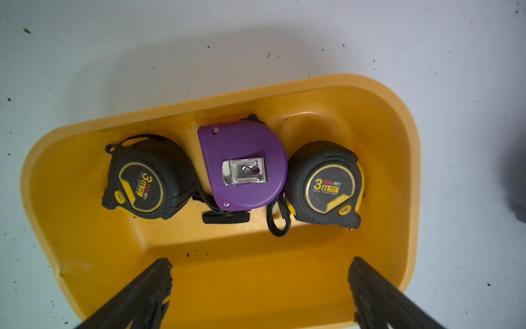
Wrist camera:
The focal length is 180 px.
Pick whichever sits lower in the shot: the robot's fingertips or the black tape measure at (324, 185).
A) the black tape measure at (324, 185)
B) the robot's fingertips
B
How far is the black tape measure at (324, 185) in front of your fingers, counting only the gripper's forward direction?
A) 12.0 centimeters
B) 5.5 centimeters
B
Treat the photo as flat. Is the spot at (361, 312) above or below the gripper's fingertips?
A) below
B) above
A
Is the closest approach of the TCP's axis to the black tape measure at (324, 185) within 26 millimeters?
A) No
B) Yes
A
